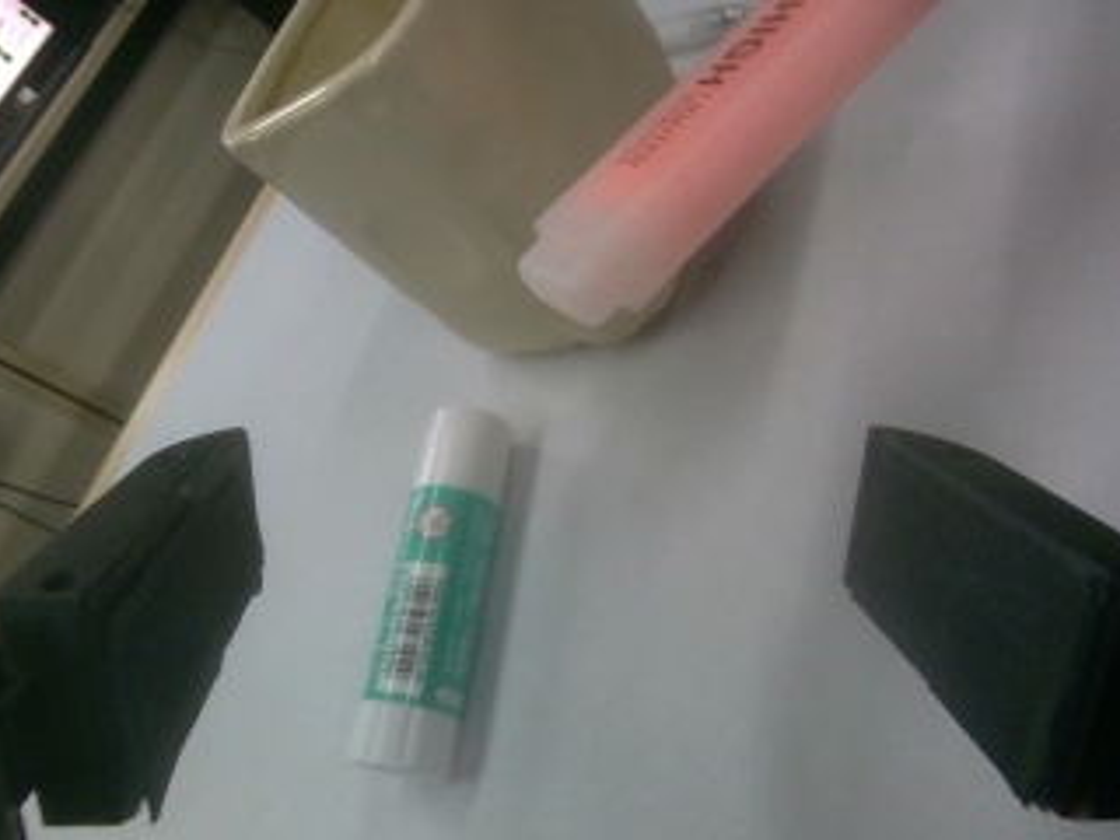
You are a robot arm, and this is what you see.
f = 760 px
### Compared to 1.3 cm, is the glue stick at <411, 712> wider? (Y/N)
Y

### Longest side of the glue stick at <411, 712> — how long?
9.5 cm

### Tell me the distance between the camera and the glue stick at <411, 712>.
17.7 cm

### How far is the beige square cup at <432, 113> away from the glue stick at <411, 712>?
13.3 cm

